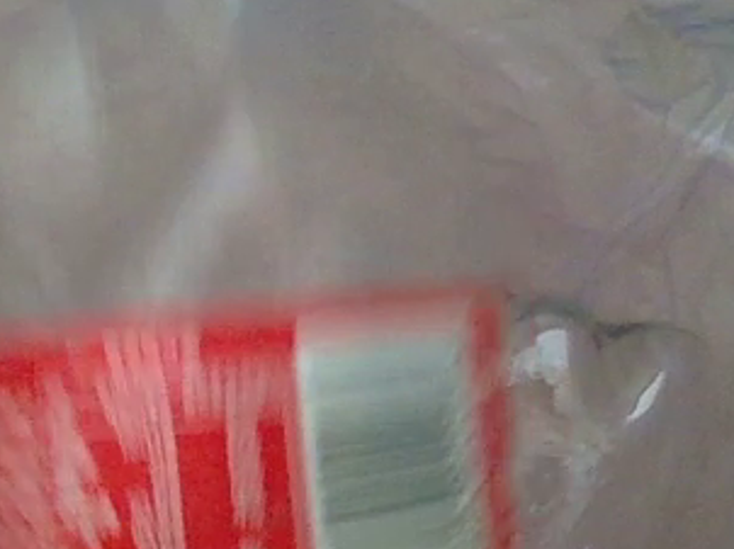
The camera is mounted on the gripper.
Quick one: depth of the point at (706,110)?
Its depth is about 17.3 cm.
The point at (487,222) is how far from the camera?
Around 21.7 cm.
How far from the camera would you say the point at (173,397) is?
That's 8.1 cm.
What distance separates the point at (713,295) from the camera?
20.2 cm, roughly.
